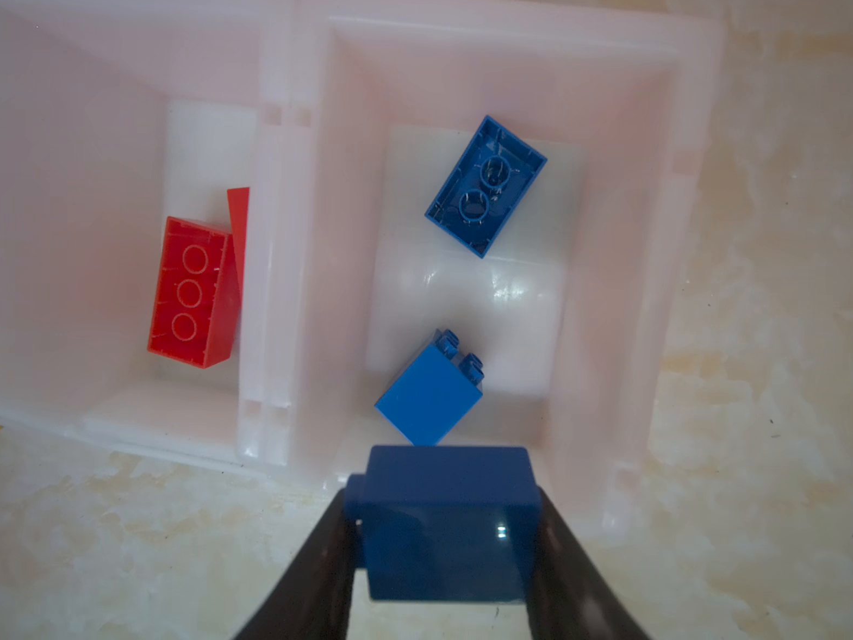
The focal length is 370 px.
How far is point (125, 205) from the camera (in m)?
0.179
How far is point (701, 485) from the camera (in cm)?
18.7
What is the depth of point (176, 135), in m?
0.194
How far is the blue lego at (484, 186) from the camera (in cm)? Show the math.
True span ≈ 3.1 cm
Edges: (455, 167), (515, 207)
Span in pixels = √((515 − 455)² + (207 − 167)²) = 72 px
Depth = focal length × true span ÷ span in pixels = 370 × 3.1 ÷ 72 = 15.9 cm
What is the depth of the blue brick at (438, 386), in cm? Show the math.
True span ≈ 4.7 cm
Edges: (400, 430), (467, 354)
Span in pixels = √((467 − 400)² + (430 − 354)²) = 101 px
Depth = focal length × true span ÷ span in pixels = 370 × 4.7 ÷ 101 = 17.2 cm
